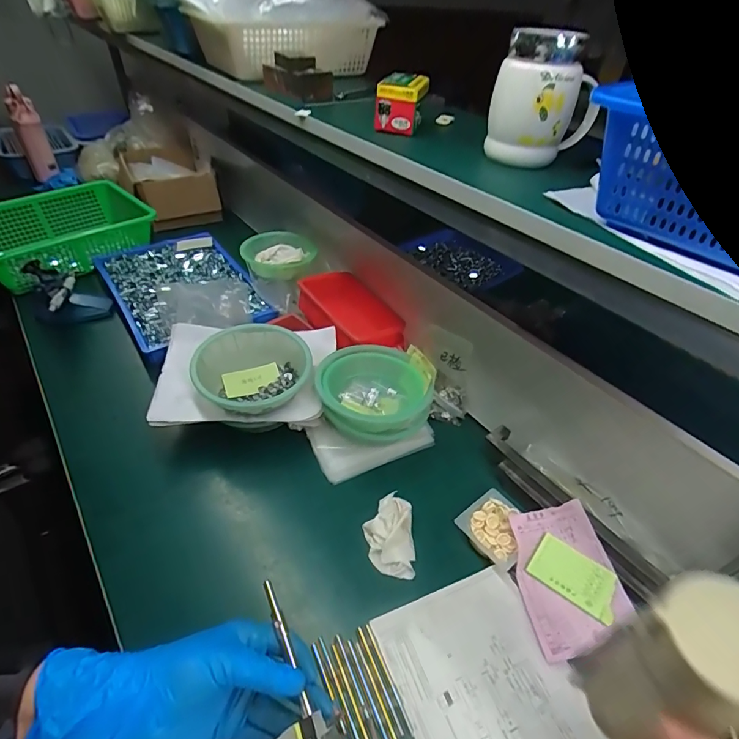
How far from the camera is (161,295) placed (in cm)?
94.1

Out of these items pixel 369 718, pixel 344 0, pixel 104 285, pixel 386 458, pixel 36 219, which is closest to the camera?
pixel 369 718

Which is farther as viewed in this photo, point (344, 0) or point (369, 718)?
point (344, 0)

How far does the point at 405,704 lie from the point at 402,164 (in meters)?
0.608

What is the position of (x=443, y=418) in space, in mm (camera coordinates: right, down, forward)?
(137, 91, 790)

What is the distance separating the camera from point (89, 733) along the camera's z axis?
257 mm

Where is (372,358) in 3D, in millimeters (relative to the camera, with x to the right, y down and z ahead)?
(5, -19, 759)

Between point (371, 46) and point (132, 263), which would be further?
point (132, 263)

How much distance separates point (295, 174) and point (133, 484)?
927 millimetres

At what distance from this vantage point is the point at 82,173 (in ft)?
4.736

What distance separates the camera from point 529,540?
59.9 cm

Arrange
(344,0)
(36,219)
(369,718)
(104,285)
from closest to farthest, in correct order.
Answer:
1. (369,718)
2. (344,0)
3. (104,285)
4. (36,219)

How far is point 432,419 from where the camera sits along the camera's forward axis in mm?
793

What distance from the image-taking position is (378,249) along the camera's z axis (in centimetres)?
97.9

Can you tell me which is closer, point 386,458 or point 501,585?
point 501,585

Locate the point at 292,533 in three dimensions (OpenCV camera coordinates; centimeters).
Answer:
(-11.2, 23.8, 62.0)

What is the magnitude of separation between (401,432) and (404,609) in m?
0.248

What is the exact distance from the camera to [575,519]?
1.990 ft

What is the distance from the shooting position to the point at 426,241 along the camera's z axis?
1.292 meters

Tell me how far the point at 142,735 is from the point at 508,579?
0.460 m

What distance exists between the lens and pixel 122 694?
0.262 m

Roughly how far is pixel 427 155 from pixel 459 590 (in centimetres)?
56.2

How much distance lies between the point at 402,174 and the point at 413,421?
0.366m
